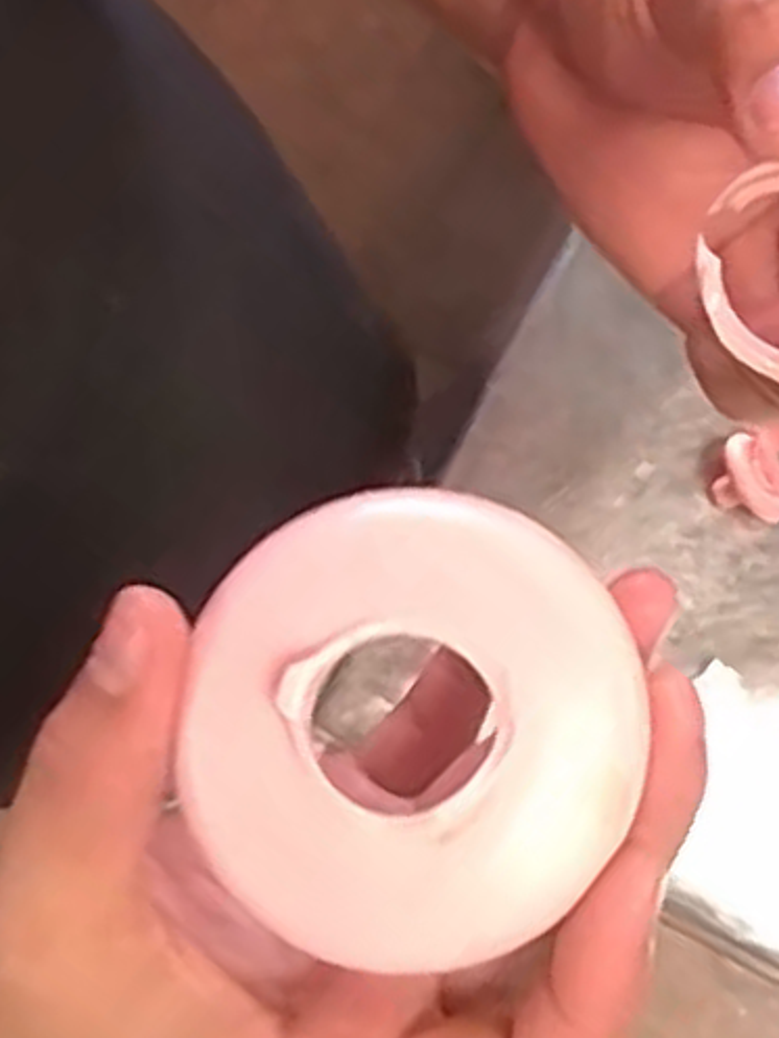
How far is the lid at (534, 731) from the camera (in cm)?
21.4
